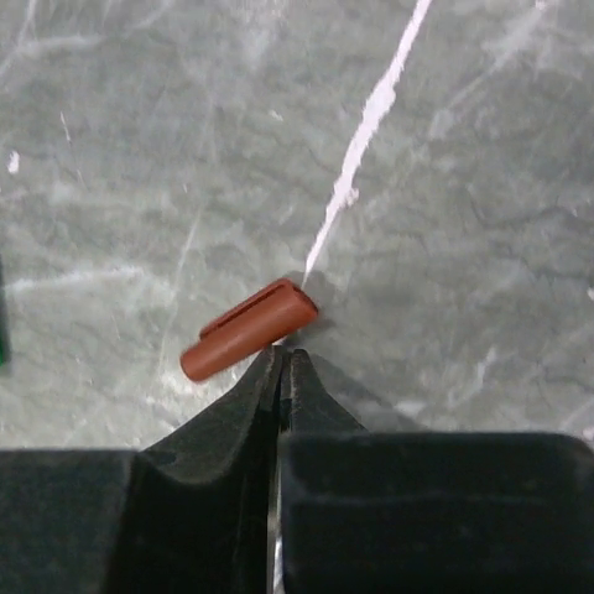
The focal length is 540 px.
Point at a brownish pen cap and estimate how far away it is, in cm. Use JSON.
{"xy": [276, 312], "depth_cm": 14.5}
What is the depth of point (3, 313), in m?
0.18
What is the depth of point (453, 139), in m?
0.13
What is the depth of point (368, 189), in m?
0.14
